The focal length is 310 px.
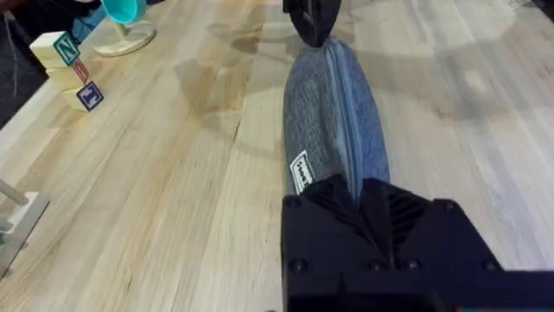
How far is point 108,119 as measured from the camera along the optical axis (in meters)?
0.388

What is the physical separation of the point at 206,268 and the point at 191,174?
0.327ft

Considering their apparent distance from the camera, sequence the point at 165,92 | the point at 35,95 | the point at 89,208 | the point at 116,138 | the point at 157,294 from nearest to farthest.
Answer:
the point at 157,294 → the point at 89,208 → the point at 116,138 → the point at 165,92 → the point at 35,95

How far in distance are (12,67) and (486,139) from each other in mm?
2703

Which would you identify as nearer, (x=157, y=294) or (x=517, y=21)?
(x=157, y=294)

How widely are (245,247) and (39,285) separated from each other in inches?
6.70

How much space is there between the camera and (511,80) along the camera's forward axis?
13.37 inches

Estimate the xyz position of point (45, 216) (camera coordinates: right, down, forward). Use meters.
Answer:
(-0.219, 0.054, 0.301)

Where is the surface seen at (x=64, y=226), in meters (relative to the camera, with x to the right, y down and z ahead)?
(-0.194, 0.062, 0.291)

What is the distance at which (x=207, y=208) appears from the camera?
283 mm

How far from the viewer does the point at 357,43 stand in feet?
1.391

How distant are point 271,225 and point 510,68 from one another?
0.322m

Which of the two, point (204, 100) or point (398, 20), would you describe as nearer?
point (204, 100)

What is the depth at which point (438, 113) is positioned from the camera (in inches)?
12.65

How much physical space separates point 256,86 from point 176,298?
256 mm

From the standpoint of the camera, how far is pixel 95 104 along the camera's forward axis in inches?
16.06

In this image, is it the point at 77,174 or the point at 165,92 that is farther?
the point at 165,92

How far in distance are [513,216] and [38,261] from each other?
1.276 ft

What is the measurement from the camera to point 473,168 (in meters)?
0.273

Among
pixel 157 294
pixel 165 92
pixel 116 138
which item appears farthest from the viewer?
pixel 165 92

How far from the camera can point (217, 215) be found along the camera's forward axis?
27.7 centimetres

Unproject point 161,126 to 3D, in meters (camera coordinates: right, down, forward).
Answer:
(-0.131, -0.037, 0.365)

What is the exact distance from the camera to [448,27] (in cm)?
42.2
